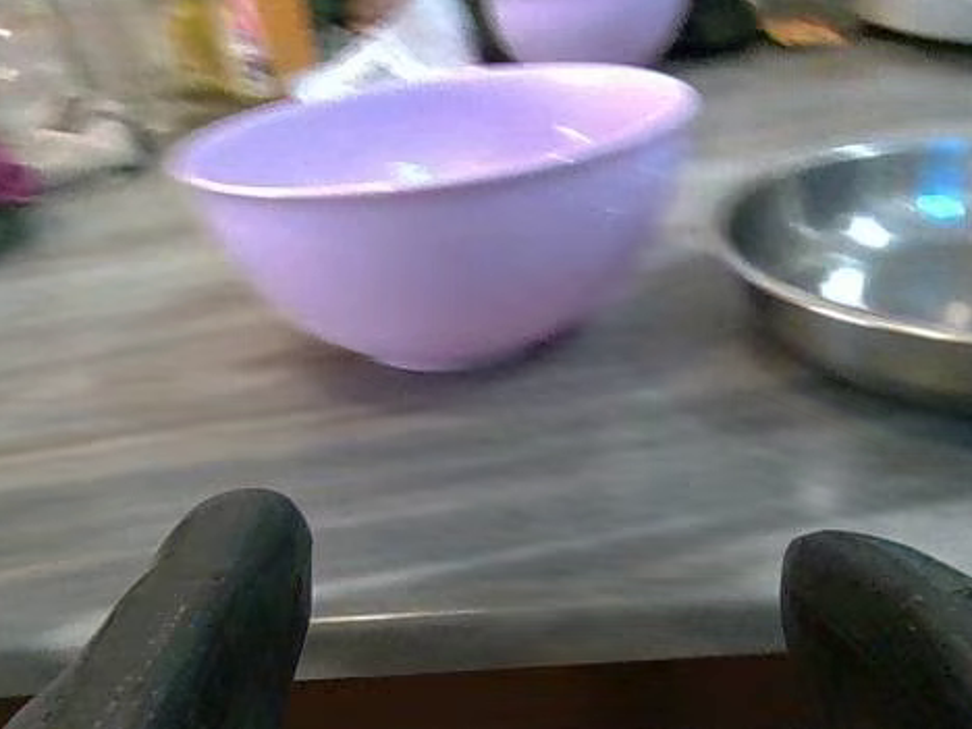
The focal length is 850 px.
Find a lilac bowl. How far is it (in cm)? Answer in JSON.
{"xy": [437, 204], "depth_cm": 18.7}
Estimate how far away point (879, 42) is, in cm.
57.8
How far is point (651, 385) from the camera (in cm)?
23.0
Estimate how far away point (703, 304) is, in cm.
26.0
